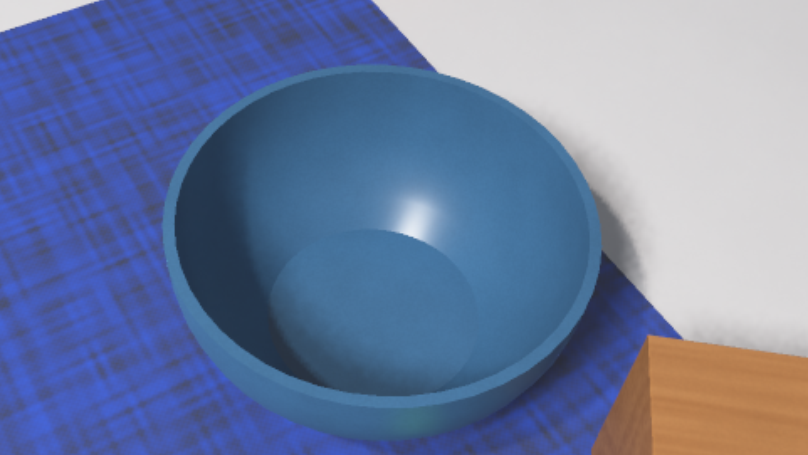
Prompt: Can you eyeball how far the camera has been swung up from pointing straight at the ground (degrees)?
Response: 39°.

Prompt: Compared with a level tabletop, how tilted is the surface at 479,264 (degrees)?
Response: 40°.

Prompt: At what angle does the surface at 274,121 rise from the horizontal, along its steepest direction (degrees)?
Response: 83°.

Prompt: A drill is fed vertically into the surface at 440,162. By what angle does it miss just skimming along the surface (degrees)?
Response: 29°.

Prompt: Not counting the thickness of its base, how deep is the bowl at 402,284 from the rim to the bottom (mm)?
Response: 44mm.

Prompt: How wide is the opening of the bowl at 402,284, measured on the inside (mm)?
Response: 103mm.

